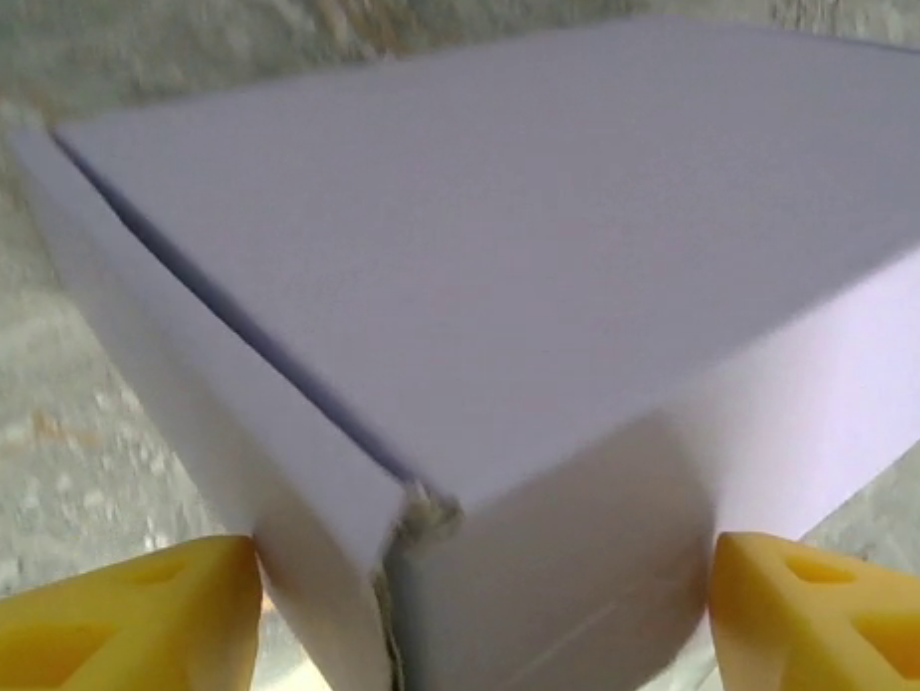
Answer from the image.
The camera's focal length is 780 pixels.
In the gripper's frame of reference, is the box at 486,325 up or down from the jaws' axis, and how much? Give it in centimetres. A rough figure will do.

3 up

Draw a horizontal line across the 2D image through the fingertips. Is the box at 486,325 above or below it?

above

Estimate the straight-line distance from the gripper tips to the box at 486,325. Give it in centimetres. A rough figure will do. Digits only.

3

